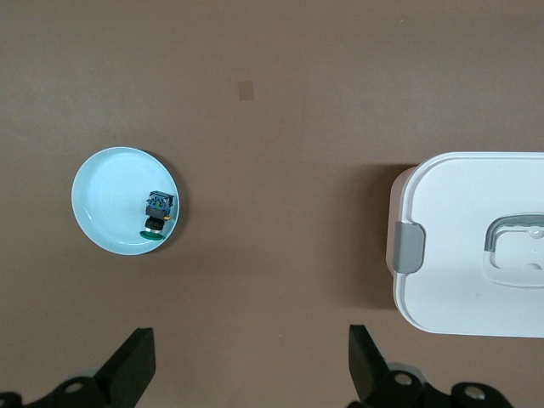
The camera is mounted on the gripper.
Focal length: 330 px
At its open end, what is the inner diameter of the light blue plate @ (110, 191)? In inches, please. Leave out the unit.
7
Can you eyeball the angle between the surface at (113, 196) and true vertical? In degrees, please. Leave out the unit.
89
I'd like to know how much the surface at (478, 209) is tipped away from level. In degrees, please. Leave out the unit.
2
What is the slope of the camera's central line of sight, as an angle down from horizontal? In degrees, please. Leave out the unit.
81
